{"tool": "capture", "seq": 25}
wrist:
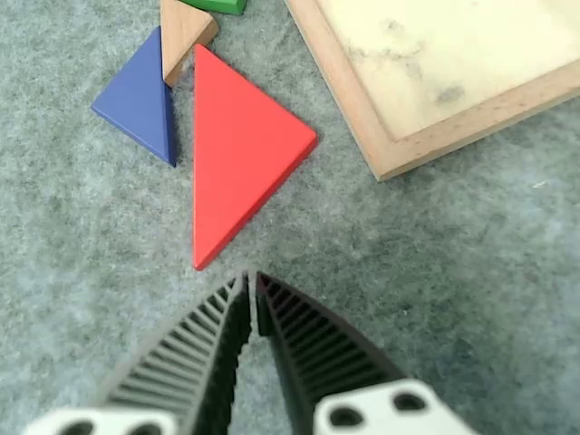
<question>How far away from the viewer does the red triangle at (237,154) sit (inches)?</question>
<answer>6.2 in.</answer>
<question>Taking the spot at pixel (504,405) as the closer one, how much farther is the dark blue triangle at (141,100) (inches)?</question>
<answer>1.5 in.</answer>
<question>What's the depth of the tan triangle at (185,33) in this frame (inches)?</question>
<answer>6.9 in.</answer>
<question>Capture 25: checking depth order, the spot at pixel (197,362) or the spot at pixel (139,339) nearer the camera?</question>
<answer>The spot at pixel (197,362).</answer>
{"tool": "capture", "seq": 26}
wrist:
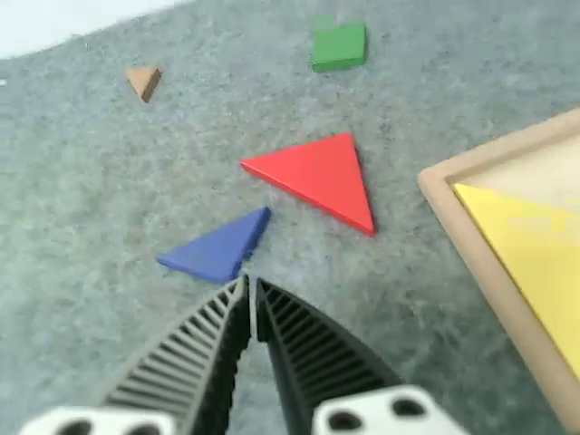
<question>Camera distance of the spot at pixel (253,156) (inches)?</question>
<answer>10.3 in.</answer>
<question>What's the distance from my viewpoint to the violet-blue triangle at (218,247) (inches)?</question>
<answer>8.8 in.</answer>
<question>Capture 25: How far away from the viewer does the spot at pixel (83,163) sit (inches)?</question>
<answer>7.0 in.</answer>
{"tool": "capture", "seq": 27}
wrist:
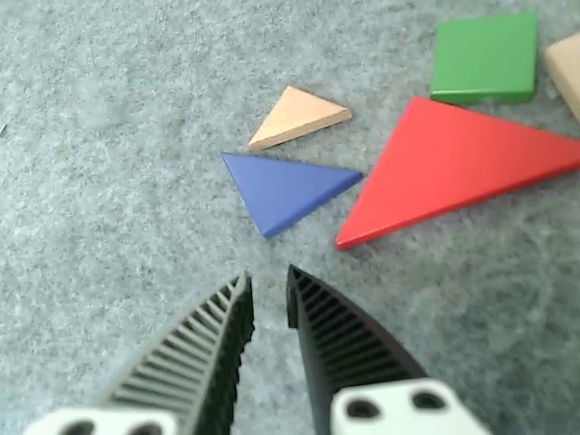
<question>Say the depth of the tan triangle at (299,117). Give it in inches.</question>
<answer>7.2 in.</answer>
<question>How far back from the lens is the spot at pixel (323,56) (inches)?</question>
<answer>7.9 in.</answer>
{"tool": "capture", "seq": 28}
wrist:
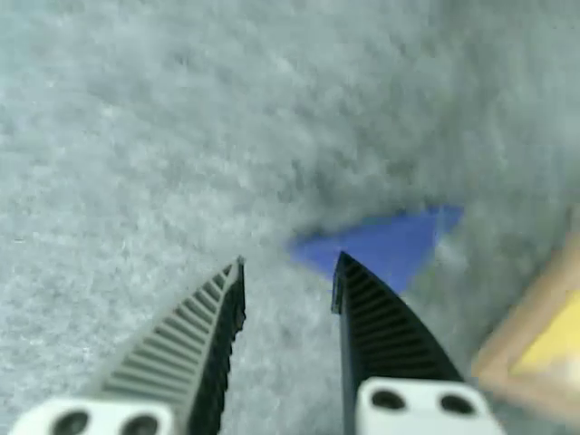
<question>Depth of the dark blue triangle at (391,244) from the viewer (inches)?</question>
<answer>6.4 in.</answer>
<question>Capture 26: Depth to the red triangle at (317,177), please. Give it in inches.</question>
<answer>8.9 in.</answer>
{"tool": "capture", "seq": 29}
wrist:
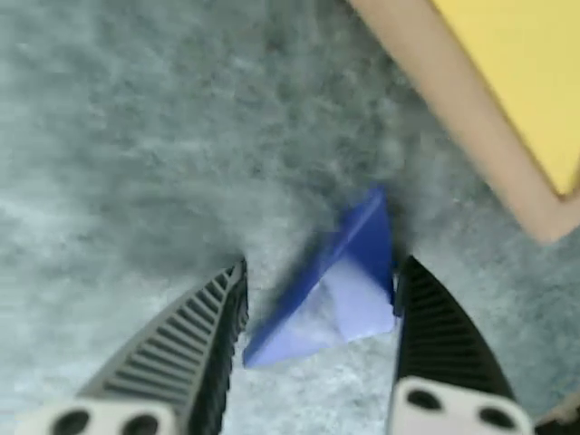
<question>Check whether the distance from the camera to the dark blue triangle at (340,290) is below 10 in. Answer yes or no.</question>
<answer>Yes.</answer>
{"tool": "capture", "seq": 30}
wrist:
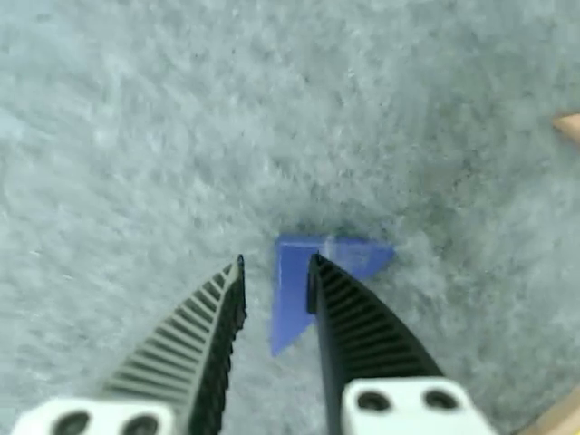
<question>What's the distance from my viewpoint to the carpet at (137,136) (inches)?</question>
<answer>5.5 in.</answer>
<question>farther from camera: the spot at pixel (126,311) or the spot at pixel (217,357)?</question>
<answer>The spot at pixel (126,311).</answer>
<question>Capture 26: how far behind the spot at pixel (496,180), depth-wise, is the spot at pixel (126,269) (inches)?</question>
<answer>1.8 in.</answer>
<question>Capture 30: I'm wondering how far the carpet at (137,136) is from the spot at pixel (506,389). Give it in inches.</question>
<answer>6.9 in.</answer>
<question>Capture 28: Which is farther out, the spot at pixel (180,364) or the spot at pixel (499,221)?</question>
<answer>The spot at pixel (499,221).</answer>
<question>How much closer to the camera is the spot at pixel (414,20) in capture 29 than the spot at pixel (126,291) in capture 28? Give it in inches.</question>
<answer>3.0 in.</answer>
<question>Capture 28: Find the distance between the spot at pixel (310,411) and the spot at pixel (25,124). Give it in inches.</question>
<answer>6.4 in.</answer>
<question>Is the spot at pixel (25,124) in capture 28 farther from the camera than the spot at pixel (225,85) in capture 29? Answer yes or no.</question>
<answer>Yes.</answer>
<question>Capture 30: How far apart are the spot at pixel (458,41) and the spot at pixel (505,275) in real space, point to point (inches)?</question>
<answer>3.4 in.</answer>
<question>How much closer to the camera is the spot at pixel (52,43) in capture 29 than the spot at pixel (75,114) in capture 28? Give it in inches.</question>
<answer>2.3 in.</answer>
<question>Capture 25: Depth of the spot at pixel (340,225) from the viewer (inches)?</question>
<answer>6.0 in.</answer>
